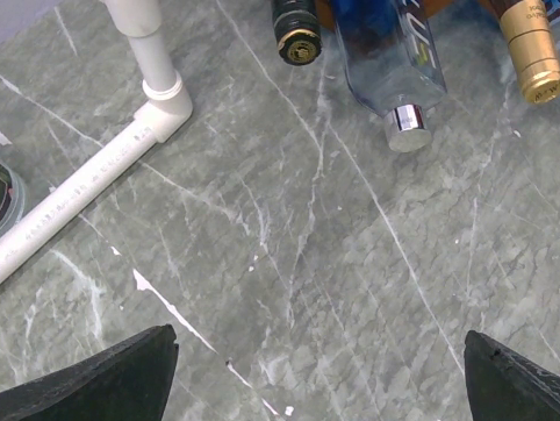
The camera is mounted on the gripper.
If the robot visits the white PVC pipe at (6,255) first and then the bottle at (396,84), which way does it travel between them, right or left?
Answer:
Right.
If this photo were flipped horizontally, which side of the silver cap at (407,133) would the white PVC pipe at (6,255) appear on, left or right?
Answer:
Right.
